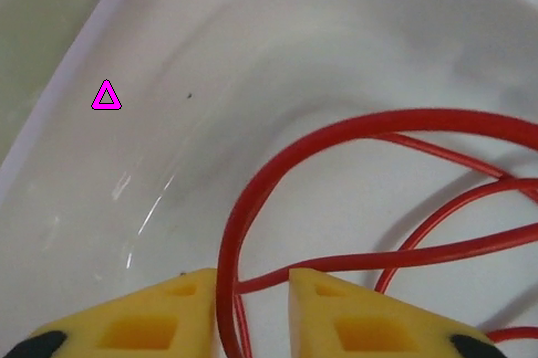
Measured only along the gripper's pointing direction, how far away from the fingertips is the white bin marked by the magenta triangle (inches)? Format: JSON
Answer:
{"value_in": 1.3}
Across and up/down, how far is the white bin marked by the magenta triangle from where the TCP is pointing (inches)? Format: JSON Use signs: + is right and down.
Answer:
{"right_in": -1.5, "down_in": -1.0}
